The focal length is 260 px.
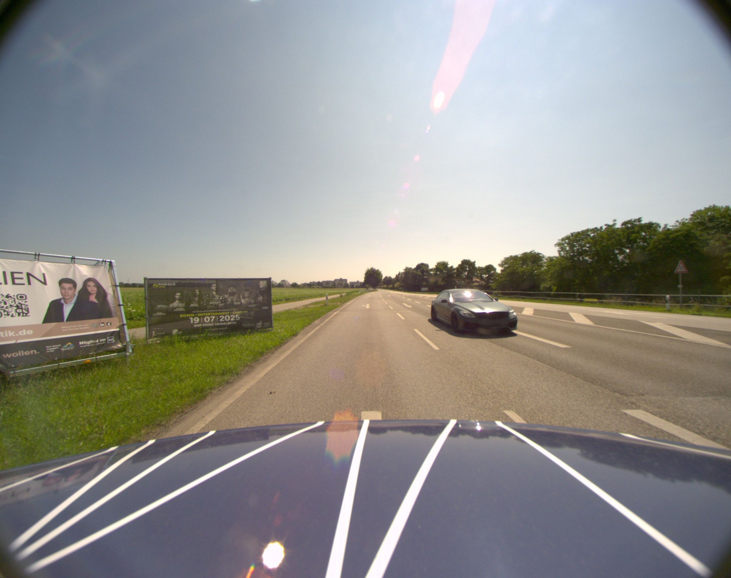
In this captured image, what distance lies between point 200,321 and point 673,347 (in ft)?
42.2

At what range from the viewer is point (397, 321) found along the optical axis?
39.9 ft

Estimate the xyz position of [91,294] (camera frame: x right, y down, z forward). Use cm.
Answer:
(-551, 5, 513)

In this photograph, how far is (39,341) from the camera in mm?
4348

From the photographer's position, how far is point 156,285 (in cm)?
739

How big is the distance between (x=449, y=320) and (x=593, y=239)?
57170mm

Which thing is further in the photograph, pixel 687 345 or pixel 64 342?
pixel 687 345

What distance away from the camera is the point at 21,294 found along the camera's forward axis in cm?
432

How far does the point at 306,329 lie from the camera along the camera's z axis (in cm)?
1030

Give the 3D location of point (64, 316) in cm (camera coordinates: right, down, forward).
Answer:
(-557, 45, 473)

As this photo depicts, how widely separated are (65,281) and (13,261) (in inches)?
27.1

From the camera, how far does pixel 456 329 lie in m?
9.85

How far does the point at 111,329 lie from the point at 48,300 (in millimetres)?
1019

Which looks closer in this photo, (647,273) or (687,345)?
(687,345)

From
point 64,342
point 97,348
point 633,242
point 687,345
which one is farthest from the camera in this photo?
point 633,242

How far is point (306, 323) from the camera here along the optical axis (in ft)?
38.1

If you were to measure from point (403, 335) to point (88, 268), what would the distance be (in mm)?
8043

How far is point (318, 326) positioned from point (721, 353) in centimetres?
1155

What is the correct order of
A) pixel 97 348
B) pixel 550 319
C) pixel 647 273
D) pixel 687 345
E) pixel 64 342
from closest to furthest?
1. pixel 64 342
2. pixel 97 348
3. pixel 687 345
4. pixel 550 319
5. pixel 647 273

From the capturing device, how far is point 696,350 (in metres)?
6.04

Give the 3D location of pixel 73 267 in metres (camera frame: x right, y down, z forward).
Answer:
(-5.73, -0.48, 5.01)

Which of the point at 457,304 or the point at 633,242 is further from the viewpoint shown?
the point at 633,242

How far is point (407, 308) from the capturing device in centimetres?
1911
